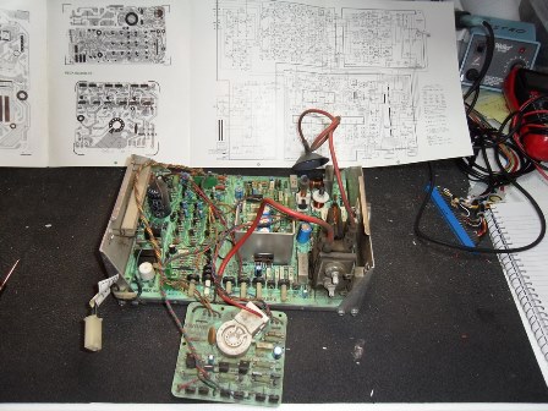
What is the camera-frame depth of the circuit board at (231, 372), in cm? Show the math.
Edges: (179, 348), (285, 359)
Physical size across the view: about 11.8 cm
Size in pixels = sqrt((285 - 179)^2 + (359 - 348)^2) = 107 px
Focal length: about 440 px
Distance from the camera = focal length * physical size / size in pixels = 440 * 11.8 / 107 = 48.5 cm
